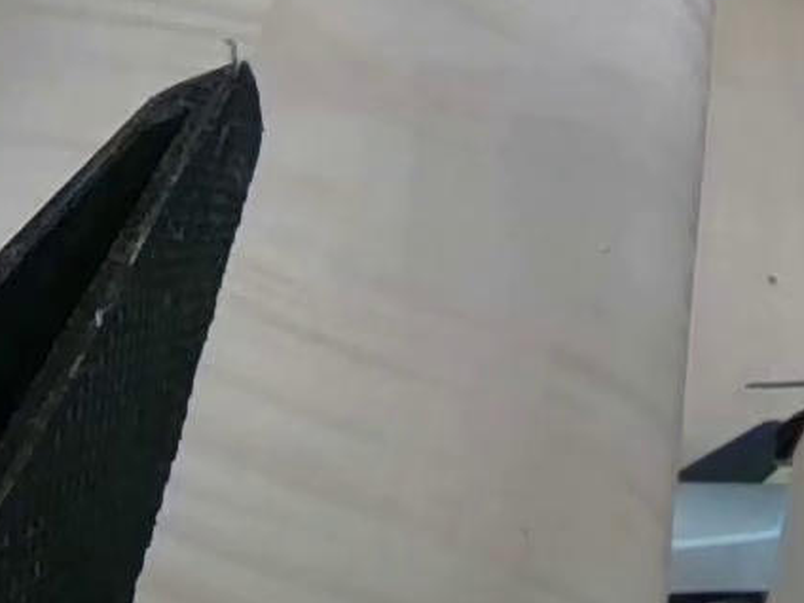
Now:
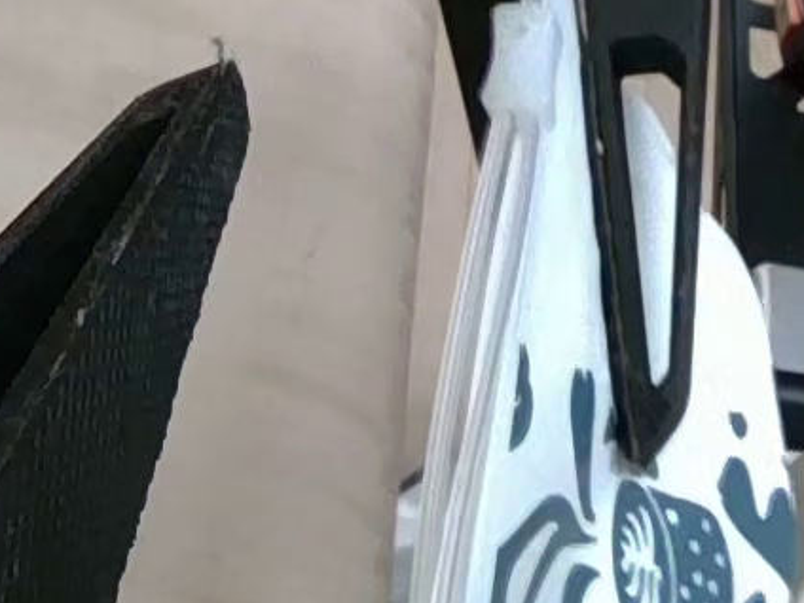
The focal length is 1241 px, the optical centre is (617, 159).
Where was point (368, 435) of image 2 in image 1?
[657, 429]
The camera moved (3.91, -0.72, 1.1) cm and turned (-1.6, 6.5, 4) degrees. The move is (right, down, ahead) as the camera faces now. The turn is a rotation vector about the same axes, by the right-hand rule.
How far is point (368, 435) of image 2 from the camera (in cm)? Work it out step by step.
Match in image 1: (657, 429)
Lens distortion: small
Without the rotation = (657, 429) rotated by (1.6, -6.5, -4) degrees = (534, 395)
Parallax in x = 534 - 368 = 166 px
Pixels from centre = 534 - 617 = -83 px
Depth = (focal length · move right - pixels from centre · move ahead) / parallax = (1241 · 3.91 - (-83) · 1.1) / 166 = (4852.31 - (-91.3)) / 166 = 4943.61 / 166 = 29.8 cm
